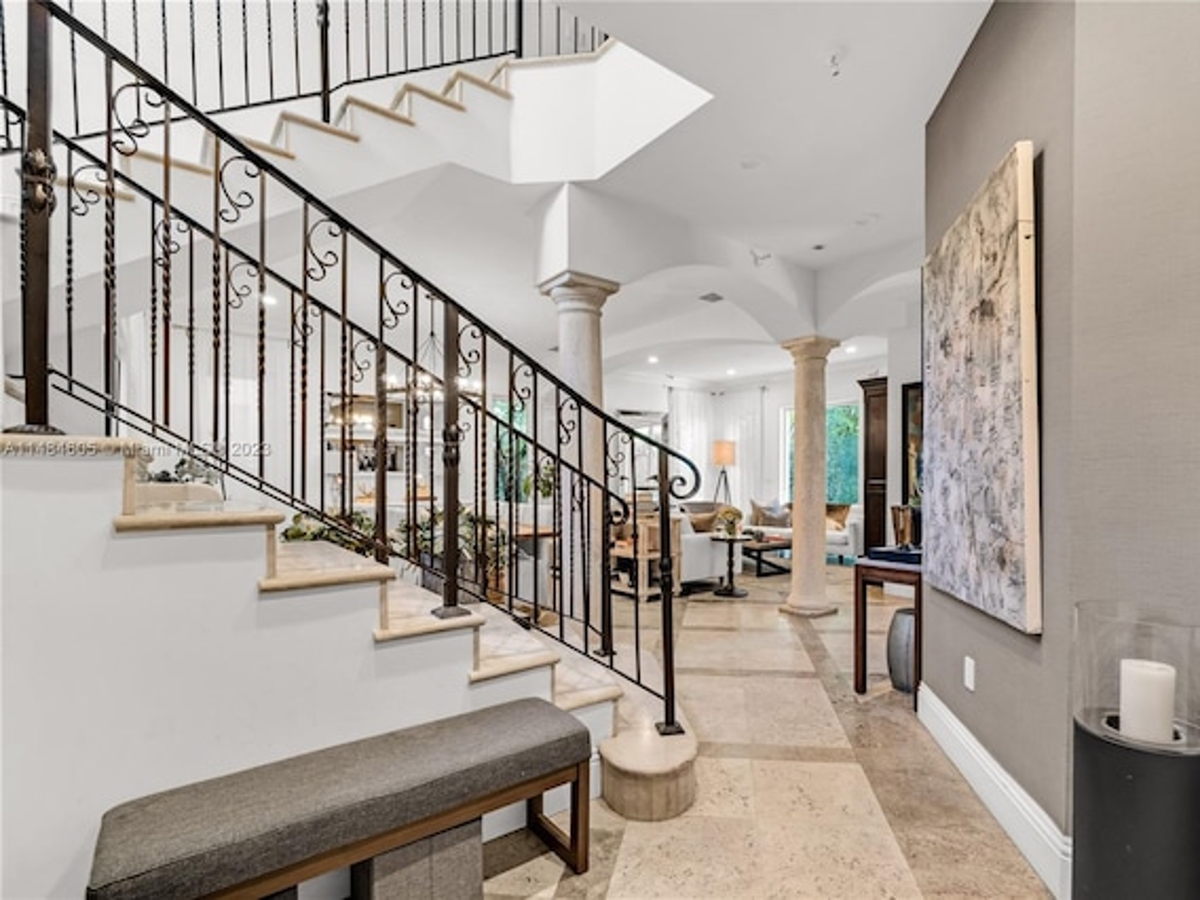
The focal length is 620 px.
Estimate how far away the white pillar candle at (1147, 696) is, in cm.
133.8
